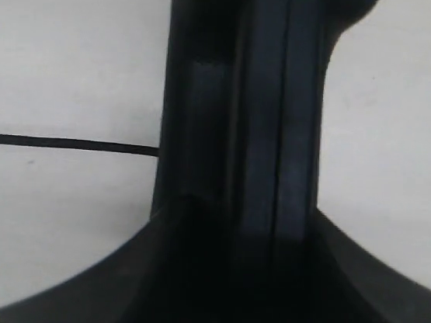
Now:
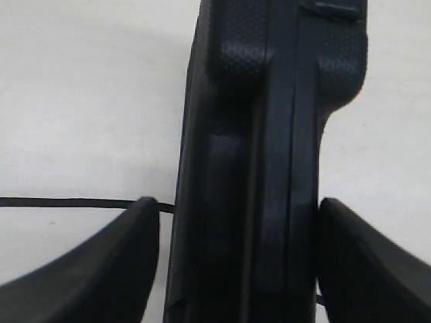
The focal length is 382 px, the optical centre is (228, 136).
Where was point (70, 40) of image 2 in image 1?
out of view
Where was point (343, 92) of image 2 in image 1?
moved
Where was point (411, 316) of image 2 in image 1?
on the gripper
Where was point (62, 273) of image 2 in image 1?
on the gripper
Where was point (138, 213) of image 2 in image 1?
on the gripper
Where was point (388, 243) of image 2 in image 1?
on the gripper
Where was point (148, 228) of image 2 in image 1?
on the gripper
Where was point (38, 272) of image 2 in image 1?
on the gripper
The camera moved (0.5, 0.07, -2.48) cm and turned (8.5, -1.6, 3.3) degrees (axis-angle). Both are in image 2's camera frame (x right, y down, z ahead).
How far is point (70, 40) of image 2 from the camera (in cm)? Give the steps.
In image 1: out of view, so can't triangulate
Estimated depth ≈ 33.5 cm
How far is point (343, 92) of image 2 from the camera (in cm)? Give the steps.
In image 1: it moved, so can't triangulate
Estimated depth ≈ 12.2 cm
